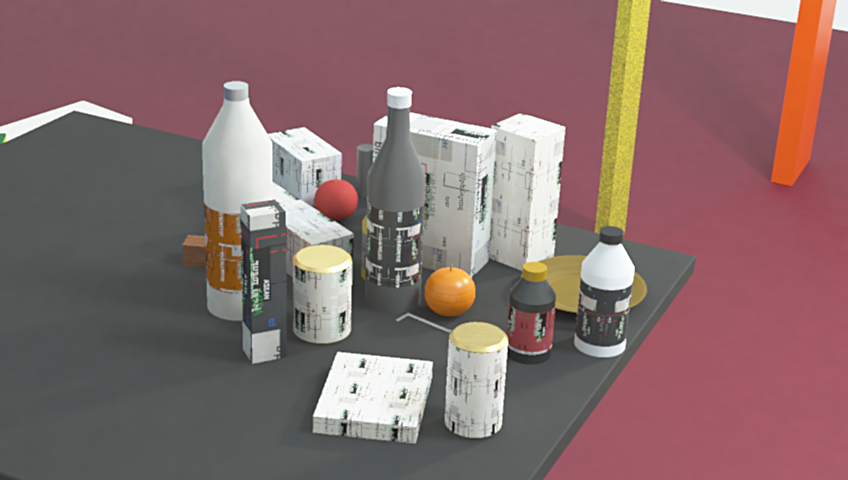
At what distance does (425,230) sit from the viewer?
1.969 m

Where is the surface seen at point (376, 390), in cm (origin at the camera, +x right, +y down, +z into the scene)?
(-5.6, 17.8, 165.0)

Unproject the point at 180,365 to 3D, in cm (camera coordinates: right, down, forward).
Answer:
(-30.2, 15.6, 172.9)

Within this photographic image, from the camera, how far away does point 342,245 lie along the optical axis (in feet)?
6.300

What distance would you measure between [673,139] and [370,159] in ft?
9.397

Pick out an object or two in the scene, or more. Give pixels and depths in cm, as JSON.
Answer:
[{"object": "bottle", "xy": [604, 296], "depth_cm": 175.0}, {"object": "box", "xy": [264, 280], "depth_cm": 169.6}]

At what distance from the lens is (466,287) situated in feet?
6.039

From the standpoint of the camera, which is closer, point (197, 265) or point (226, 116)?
point (226, 116)

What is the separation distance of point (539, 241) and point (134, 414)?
2.155ft

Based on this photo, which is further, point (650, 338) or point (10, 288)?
point (650, 338)

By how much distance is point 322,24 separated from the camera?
592.6cm

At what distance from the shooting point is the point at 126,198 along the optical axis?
7.124 ft

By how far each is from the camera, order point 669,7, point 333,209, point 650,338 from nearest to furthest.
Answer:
point 333,209, point 650,338, point 669,7

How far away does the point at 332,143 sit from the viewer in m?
4.714

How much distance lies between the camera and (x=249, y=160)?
5.718 feet

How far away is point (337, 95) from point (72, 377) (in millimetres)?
3519

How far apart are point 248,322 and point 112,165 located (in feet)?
2.201

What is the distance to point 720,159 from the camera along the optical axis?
4.719 metres
